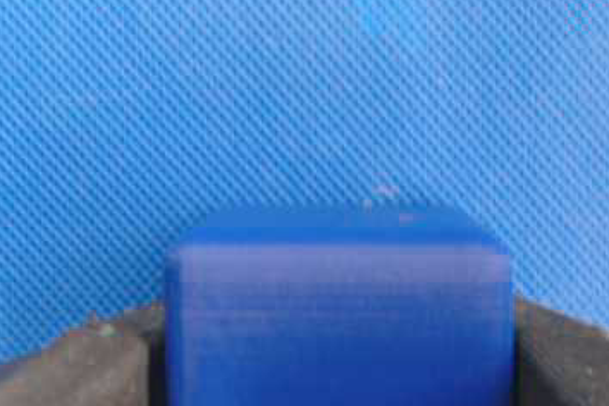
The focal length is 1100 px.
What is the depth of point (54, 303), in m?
0.170
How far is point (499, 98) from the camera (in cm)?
16.5
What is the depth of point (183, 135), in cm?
16.5
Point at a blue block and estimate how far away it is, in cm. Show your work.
Location: (338, 341)
Edge pixels: (169, 378), (511, 376)
Apparent span = sqrt((511 - 169)^2 + (378 - 376)^2) = 342 px
Real span ≈ 4.1 cm
Depth = focal length * real span / apparent span = 1100 * 4.1 / 342 = 13.2 cm
